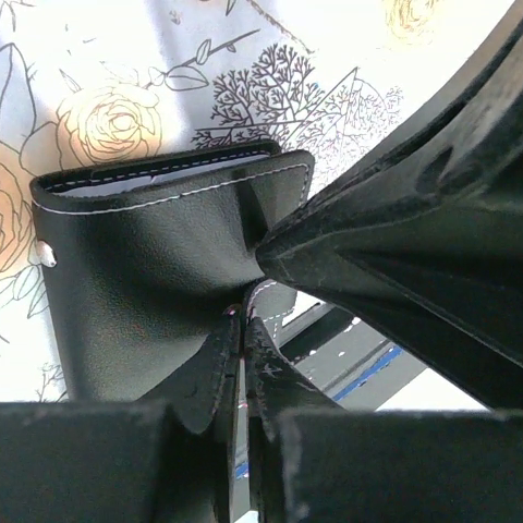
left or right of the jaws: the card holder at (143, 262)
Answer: Left
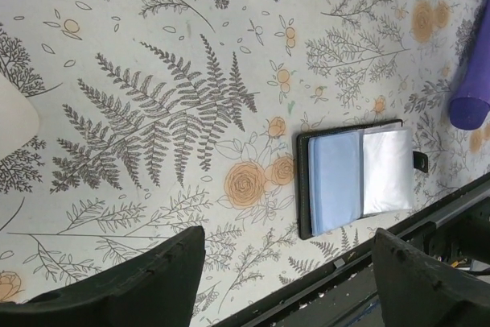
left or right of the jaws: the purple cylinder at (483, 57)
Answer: Right
